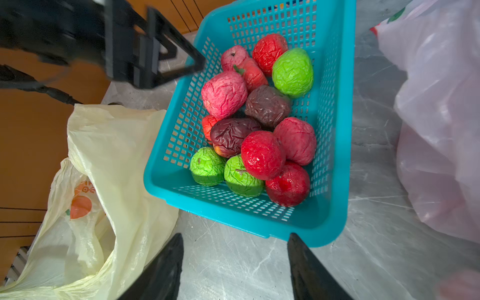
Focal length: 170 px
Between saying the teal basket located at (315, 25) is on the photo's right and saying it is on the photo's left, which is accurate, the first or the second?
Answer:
the first
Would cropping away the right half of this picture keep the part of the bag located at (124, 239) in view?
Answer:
yes
